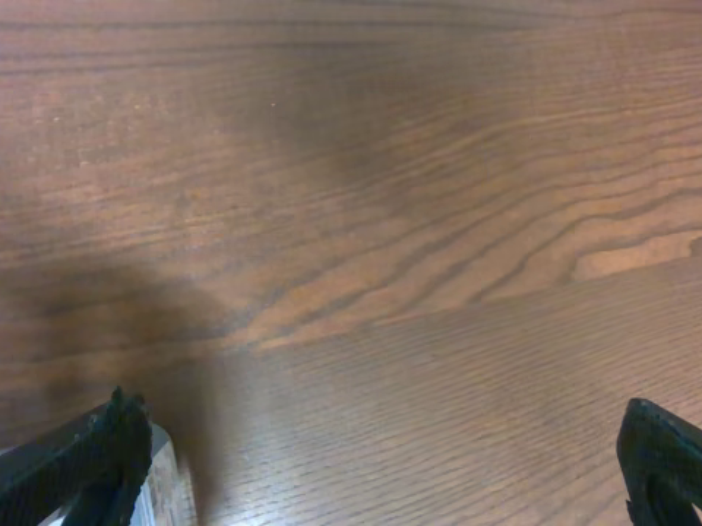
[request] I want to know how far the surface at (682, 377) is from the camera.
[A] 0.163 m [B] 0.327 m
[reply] B
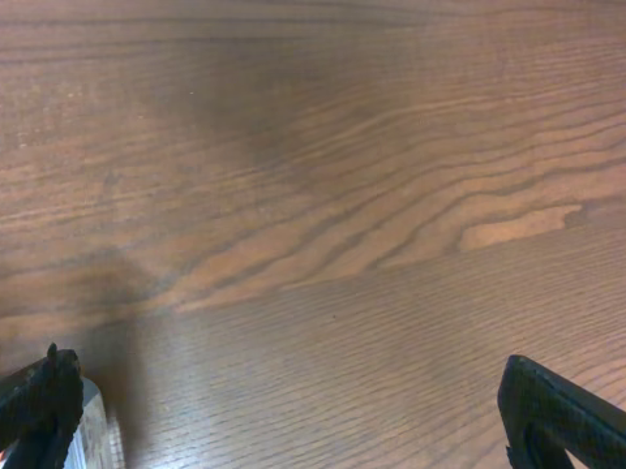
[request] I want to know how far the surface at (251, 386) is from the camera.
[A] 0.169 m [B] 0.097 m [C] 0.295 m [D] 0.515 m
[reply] C
